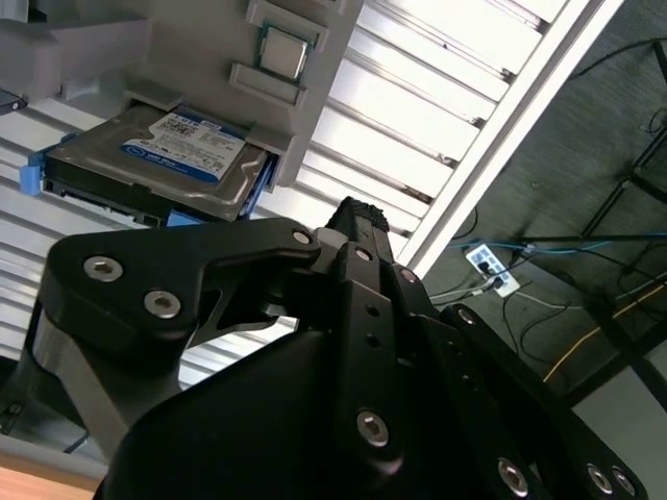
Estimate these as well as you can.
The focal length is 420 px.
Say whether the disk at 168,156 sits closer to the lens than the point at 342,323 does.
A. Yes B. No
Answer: B
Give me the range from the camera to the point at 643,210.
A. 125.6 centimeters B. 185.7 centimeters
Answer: A
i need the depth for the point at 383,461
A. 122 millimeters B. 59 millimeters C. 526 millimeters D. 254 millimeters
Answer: B
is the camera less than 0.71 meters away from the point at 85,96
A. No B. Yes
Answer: B
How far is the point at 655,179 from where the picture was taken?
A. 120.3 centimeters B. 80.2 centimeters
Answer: A
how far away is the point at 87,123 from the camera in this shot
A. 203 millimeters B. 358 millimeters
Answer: B
